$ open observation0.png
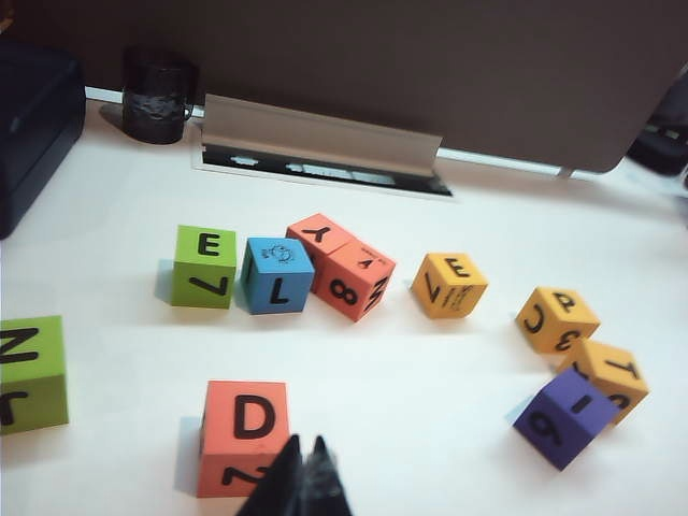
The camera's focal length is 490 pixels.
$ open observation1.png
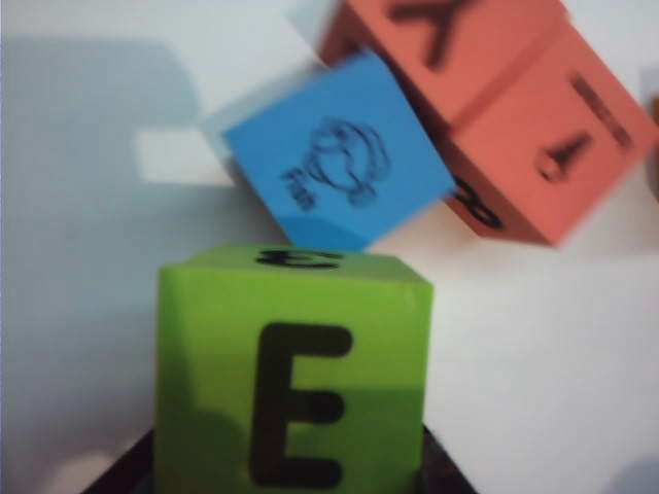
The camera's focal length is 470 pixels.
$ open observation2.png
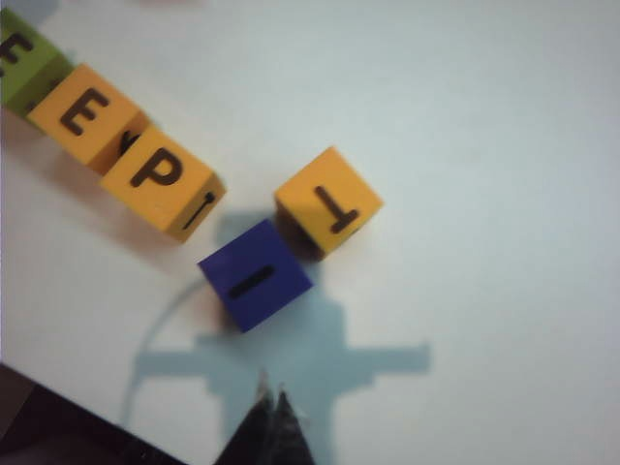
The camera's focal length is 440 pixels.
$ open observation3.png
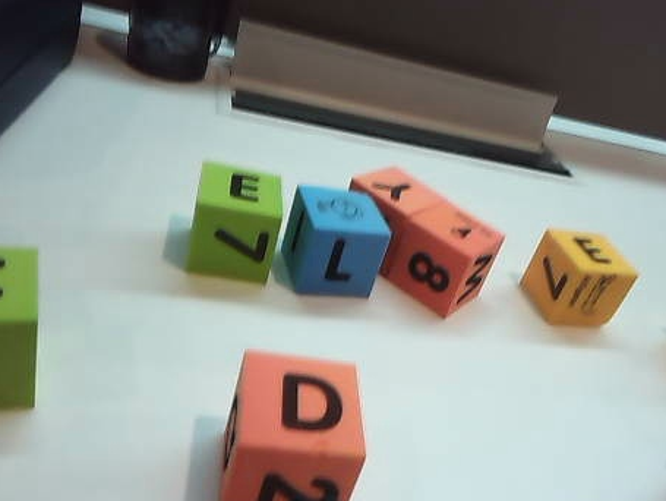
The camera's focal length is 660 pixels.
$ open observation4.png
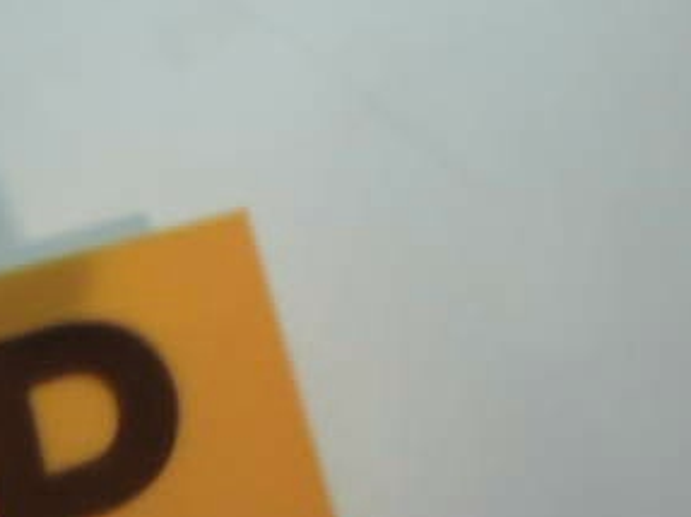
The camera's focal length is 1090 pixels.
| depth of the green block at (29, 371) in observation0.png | 28.3 cm |
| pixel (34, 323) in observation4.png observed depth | 11.7 cm |
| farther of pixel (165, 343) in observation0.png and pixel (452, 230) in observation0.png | pixel (452, 230) in observation0.png |
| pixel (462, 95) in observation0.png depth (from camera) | 78.3 cm |
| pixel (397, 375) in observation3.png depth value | 37.8 cm |
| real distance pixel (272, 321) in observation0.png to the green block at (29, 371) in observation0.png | 19.3 cm |
